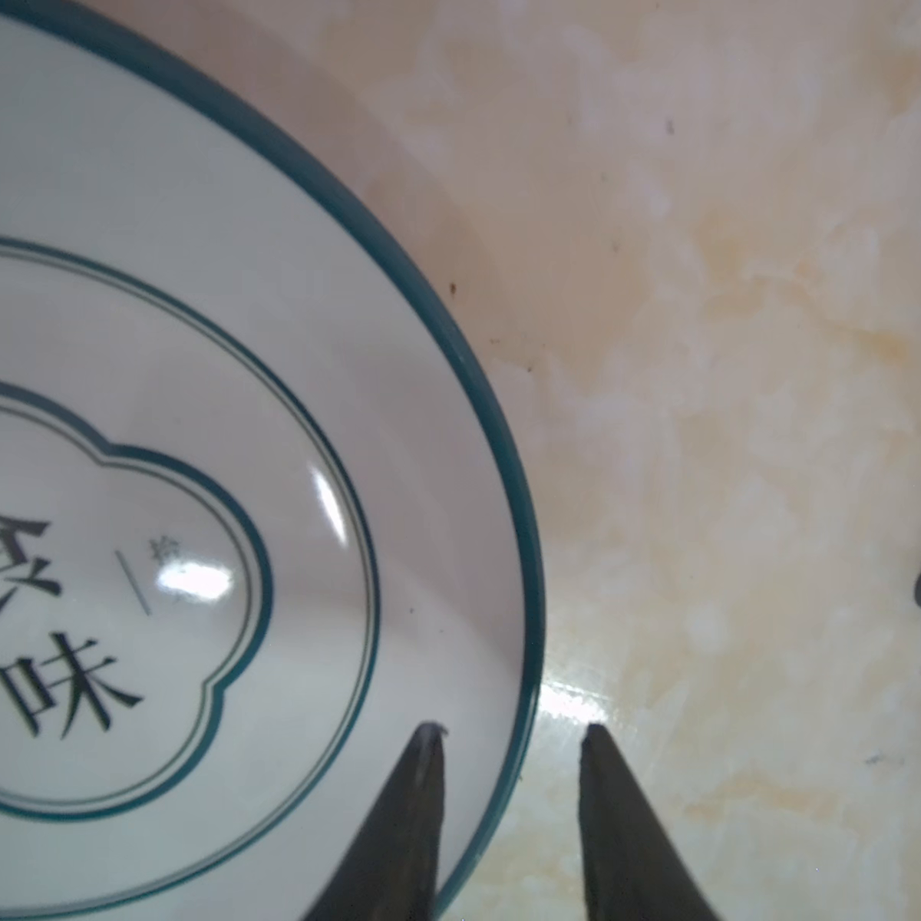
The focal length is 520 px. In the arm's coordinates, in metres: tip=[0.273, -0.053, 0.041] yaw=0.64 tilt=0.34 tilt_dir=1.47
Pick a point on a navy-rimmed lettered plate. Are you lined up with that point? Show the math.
Navy-rimmed lettered plate: at (166, 539)
Spot straight below the gripper: (473, 658)
Error right in the image ≈ -0.062 m
Error up in the image ≈ 0.034 m
Image right, in the arm's axes = (cos(yaw), sin(yaw)) = (cos(0.64), sin(0.64)) = (0.802, 0.597)
Image up, in the arm's axes = (-sin(yaw), cos(yaw)) = (-0.597, 0.802)
Move = error right · image right + error up · image up = -0.062 · (0.802, 0.597) + 0.034 · (-0.597, 0.802) = (-0.070, -0.010) m
Goal = tip + move = (0.273, -0.053) + (-0.070, -0.010) = (0.203, -0.063) m
Distance to move = √((-0.070)² + (-0.010)²) = 0.071 m
Lined up (within 0.02 m)? 0.071 ≥ 0.02, so no
